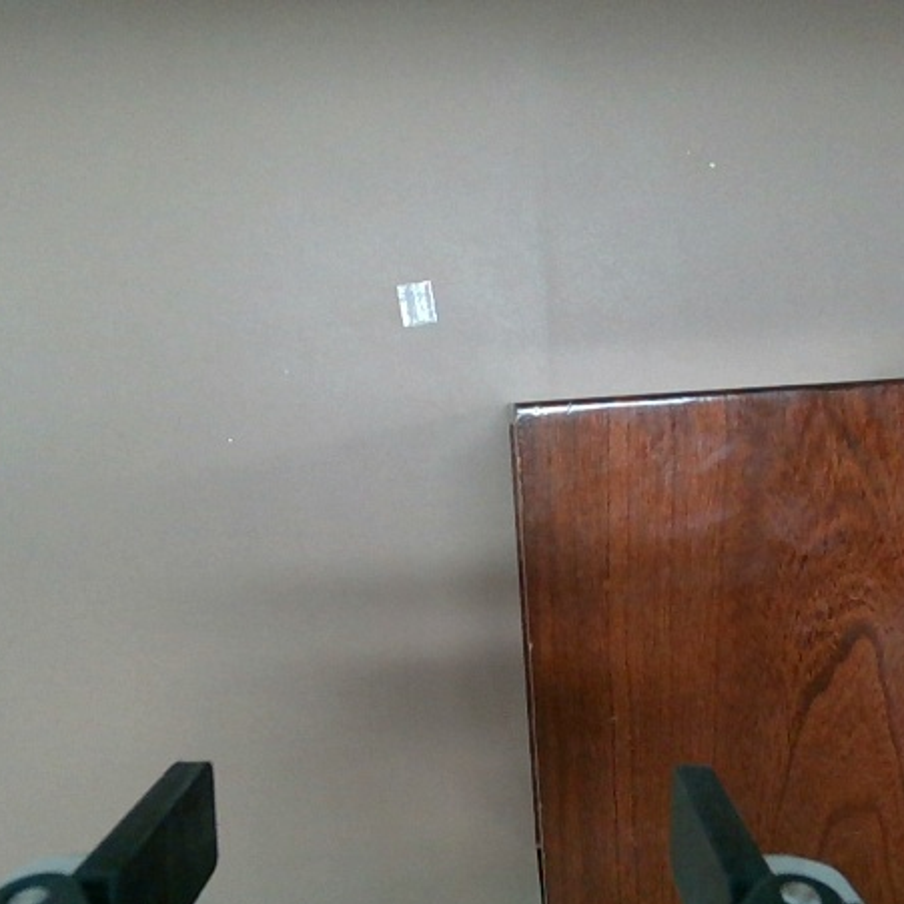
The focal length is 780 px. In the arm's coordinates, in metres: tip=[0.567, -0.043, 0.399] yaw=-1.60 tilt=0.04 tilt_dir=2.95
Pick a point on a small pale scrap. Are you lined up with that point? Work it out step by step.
Small pale scrap: pixel (413, 295)
Where the gripper would land: (483, 503)
Gap right in the image ~ -0.046 m
Gap up in the image ~ 0.150 m
Image right, in the arm's axes = (cos(yaw), sin(yaw)) = (cos(-1.60), sin(-1.60)) = (-0.029, -1.000)
Image up, in the arm's axes = (-sin(yaw), cos(yaw)) = (1.000, -0.029)
Move = gap right * image right + gap up * image up = -0.046 * (-0.029, -1.000) + 0.150 * (1.000, -0.029) = (0.151, 0.042) m
Target = tip + move = (0.567, -0.043) + (0.151, 0.042) = (0.718, -0.001) m
Length of the move = sqrt(0.151**2 + 0.042**2) = 0.157 m
Lined up (within 0.02 m)? 0.157 >= 0.02, so no
